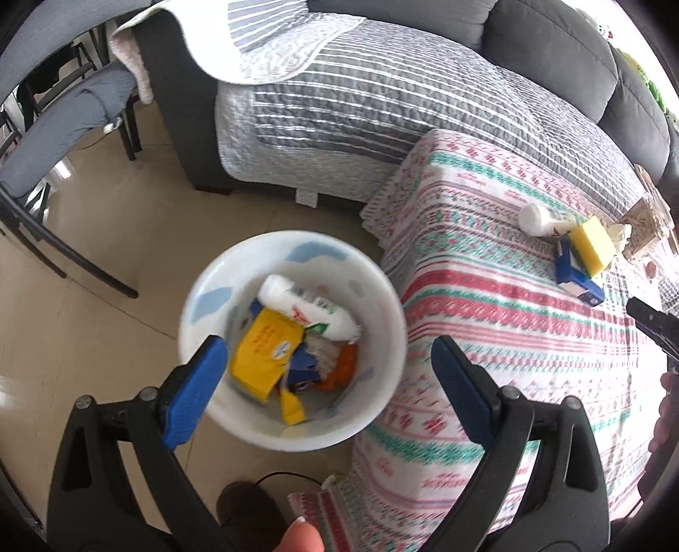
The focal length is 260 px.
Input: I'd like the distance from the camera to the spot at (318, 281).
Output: 28.8 centimetres
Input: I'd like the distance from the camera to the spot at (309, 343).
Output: 28.4 centimetres
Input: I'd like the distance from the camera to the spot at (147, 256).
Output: 56.2 centimetres
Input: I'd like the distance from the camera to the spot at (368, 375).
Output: 24.2 centimetres
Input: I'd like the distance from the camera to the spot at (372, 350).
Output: 25.3 centimetres
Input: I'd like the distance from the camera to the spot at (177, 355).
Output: 46.2 centimetres
